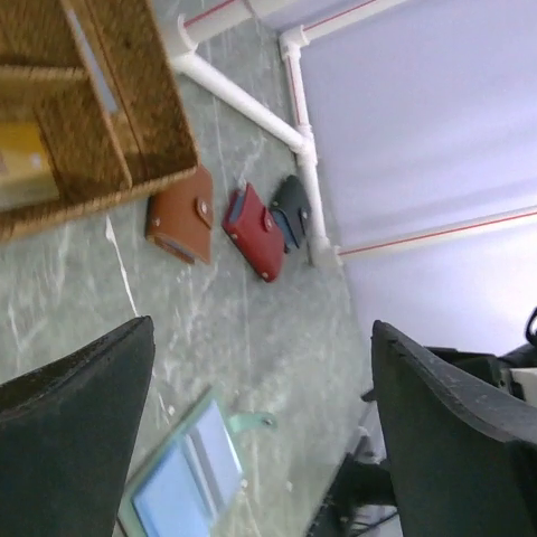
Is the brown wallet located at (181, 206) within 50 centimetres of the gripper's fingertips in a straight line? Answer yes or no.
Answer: yes
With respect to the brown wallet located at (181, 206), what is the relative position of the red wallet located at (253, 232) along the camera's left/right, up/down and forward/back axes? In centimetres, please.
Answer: right: 6.2 centimetres; down: 1.5 centimetres; forward: 11.7 centimetres
